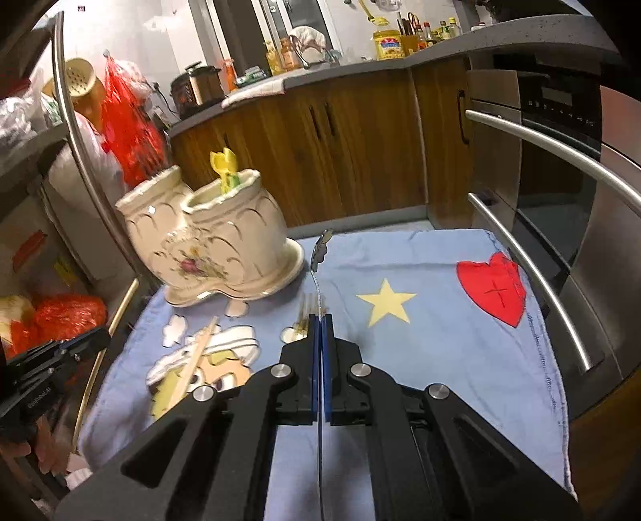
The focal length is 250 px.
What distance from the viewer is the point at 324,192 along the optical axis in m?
1.109

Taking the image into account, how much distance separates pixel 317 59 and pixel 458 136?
96.1 centimetres

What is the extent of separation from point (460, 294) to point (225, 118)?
1098mm

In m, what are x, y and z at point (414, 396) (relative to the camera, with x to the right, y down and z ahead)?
(0.033, 0.045, 0.070)

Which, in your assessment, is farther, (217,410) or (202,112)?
(202,112)

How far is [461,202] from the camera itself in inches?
26.08

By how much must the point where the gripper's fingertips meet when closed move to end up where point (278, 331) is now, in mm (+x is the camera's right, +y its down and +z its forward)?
(-37, 25, 87)

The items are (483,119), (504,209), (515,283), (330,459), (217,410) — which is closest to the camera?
(217,410)

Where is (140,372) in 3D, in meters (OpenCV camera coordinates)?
(-0.198, 0.122, 0.203)

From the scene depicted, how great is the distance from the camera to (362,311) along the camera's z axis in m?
0.207

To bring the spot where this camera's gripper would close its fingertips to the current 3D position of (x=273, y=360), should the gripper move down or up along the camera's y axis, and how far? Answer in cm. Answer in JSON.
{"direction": "down", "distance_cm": 4.4}

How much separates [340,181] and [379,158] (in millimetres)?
205

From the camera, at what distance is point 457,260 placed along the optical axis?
220 millimetres

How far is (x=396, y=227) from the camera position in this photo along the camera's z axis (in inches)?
46.52

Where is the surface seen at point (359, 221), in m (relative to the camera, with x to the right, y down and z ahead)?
(0.205, -0.207, 1.201)

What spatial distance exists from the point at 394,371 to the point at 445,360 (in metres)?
0.038

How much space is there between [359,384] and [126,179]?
1043mm

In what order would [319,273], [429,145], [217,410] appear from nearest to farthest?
[217,410] → [319,273] → [429,145]

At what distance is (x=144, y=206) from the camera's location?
0.612 feet

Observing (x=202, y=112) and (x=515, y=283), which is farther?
(x=202, y=112)

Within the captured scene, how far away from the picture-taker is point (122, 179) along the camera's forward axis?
0.638 m

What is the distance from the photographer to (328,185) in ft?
3.561

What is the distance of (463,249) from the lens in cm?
22.9

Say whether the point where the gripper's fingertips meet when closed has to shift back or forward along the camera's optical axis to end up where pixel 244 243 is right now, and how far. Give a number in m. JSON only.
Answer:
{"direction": "forward", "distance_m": 0.071}

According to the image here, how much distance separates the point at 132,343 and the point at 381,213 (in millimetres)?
1126

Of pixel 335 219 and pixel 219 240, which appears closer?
pixel 219 240

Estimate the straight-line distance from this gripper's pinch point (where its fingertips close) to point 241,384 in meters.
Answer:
0.103
